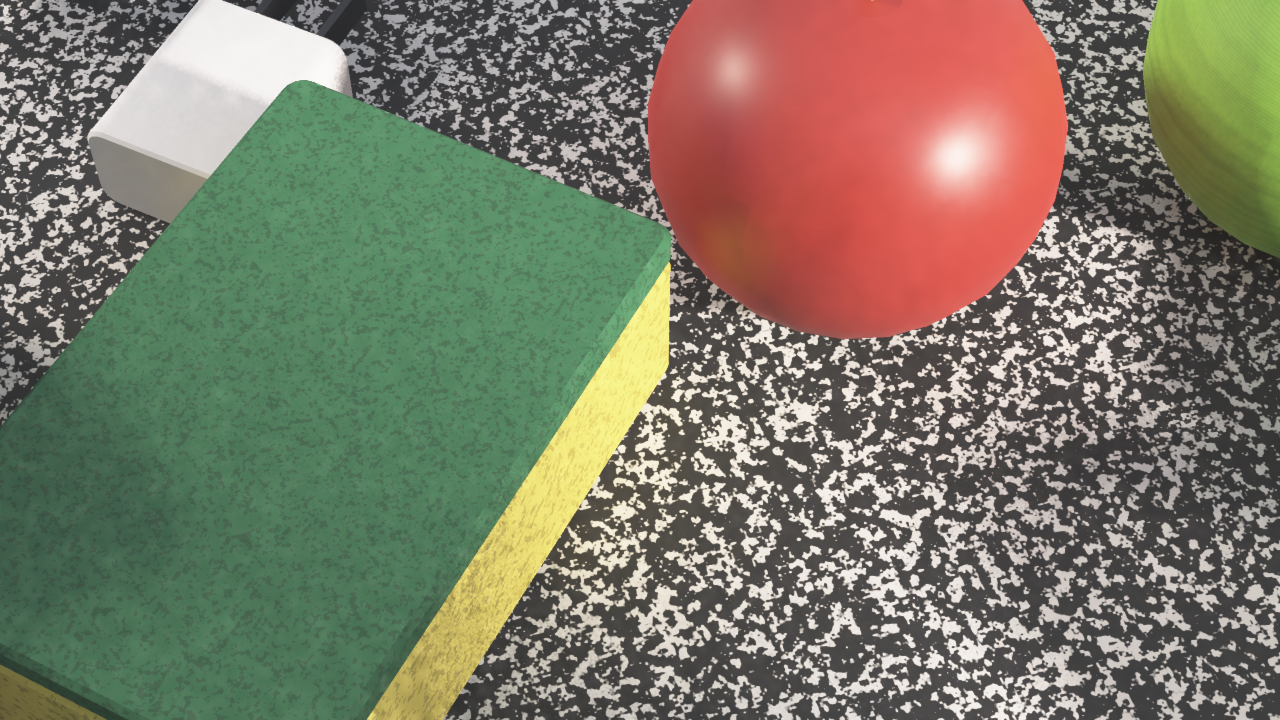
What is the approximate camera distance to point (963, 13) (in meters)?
0.33

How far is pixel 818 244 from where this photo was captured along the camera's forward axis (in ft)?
1.08

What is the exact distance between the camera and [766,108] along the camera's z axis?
0.33 meters

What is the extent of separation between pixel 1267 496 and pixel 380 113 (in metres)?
0.15

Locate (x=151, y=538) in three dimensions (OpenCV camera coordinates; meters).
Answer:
(-0.067, 0.024, 0.305)

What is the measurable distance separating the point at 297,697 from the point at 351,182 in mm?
88

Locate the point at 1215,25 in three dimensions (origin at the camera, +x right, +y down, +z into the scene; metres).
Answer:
(0.089, -0.052, 0.345)

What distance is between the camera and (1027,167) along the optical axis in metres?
0.33

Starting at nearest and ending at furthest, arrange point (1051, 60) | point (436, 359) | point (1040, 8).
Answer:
point (436, 359) → point (1051, 60) → point (1040, 8)

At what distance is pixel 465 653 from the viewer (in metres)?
0.32

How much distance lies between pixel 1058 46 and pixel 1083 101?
1.4 cm

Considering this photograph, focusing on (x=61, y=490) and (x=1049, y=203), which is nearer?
(x=61, y=490)

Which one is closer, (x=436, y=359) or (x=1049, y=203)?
(x=436, y=359)

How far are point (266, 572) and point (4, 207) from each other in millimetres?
116

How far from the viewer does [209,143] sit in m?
0.37

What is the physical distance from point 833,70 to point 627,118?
7.9 cm

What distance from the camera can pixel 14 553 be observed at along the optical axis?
304 millimetres

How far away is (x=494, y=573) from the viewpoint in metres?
0.32

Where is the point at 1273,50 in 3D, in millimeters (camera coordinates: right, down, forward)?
(96, -47, 338)

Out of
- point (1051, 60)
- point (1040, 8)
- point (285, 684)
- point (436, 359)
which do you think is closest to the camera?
point (285, 684)

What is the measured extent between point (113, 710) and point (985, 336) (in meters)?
0.16

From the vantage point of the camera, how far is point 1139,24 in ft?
1.35
